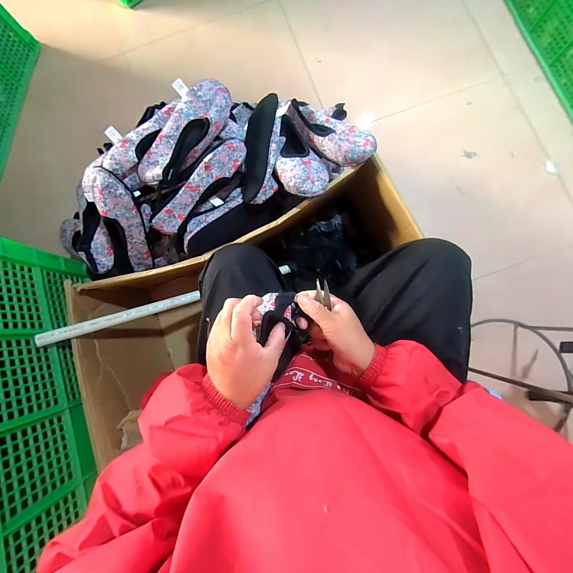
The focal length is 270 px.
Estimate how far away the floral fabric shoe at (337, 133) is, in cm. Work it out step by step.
Edge pixels: (293, 98), (356, 166)
Real size across the view ≈ 20.3 cm
Size in the image = √((356 - 293)² + (166 - 98)²) = 93 px
Depth = focal length × real size / size in the image = 270 × 20.3 / 93 = 58.9 cm
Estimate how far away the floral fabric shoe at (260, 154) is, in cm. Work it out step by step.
Edge pixels: (266, 95), (247, 203)
Real size across the view ≈ 24.0 cm
Size in the image = √((266 - 247)² + (203 - 95)²) = 110 px
Depth = focal length × real size / size in the image = 270 × 24.0 / 110 = 58.9 cm
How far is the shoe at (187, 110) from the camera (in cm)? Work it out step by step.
Edge pixels: (225, 85), (143, 183)
Real size across the view ≈ 27.0 cm
Size in the image = √((225 - 143)² + (183 - 85)²) = 128 px
Depth = focal length × real size / size in the image = 270 × 27.0 / 128 = 57.0 cm
